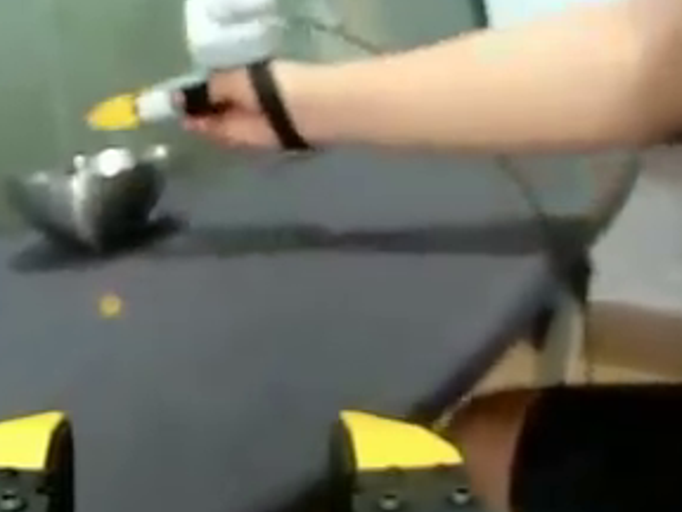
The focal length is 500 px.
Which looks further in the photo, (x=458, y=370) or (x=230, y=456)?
(x=458, y=370)

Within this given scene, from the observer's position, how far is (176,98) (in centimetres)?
38.8

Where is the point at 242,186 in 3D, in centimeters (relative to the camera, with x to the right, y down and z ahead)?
(-14.7, -10.5, 74.1)

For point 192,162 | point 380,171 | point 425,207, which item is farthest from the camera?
point 192,162

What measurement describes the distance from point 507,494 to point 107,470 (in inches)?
13.06

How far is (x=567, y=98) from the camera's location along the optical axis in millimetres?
287

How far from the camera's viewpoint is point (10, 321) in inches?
12.83

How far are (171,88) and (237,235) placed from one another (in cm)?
16.6

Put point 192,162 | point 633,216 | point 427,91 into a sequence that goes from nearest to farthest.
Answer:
point 427,91
point 192,162
point 633,216

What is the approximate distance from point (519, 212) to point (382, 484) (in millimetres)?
409

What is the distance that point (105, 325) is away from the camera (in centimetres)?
31.4

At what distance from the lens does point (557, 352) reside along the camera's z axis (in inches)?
27.44

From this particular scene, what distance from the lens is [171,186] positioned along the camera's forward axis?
0.824m

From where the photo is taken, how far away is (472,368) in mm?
264

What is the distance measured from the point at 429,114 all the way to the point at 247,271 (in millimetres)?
185

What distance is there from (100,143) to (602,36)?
78.5 centimetres

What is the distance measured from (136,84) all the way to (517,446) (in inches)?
32.05

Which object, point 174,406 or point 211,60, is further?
point 211,60

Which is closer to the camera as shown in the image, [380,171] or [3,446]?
[3,446]

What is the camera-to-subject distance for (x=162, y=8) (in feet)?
2.663

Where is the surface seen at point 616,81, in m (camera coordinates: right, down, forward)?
(0.181, -0.096, 0.269)

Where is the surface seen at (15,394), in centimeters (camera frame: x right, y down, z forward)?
(-17.2, 8.4, 22.9)

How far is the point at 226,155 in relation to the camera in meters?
0.963
